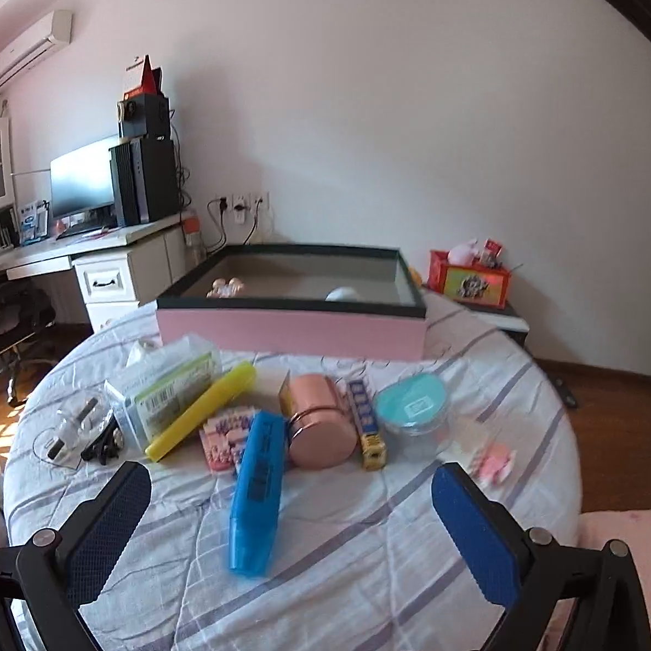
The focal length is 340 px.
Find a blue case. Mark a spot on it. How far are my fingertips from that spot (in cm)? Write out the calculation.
Where the fingertips would meet: at (291, 464), depth ~ 12.9 cm
Blue case: at (257, 490), depth ~ 17.5 cm
Ahead = object depth - fingertip depth = 17.5 - 12.9 = 4.6 cm
Right of the fingertips ~ -1.8 cm
Down from the fingertips ~ 2.8 cm
Distance = sqrt(ahead**2 + right**2 + down**2) = sqrt(4.6**2 + (-1.8)**2 + 2.8**2) = 5.7 cm
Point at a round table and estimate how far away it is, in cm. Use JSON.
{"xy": [295, 587], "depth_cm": 14.6}
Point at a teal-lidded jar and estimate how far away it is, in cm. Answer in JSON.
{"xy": [414, 413], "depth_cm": 19.8}
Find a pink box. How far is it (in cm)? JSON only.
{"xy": [289, 327], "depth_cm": 32.4}
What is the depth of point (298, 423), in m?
0.207
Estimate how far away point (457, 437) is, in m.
0.202
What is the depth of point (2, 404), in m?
1.386
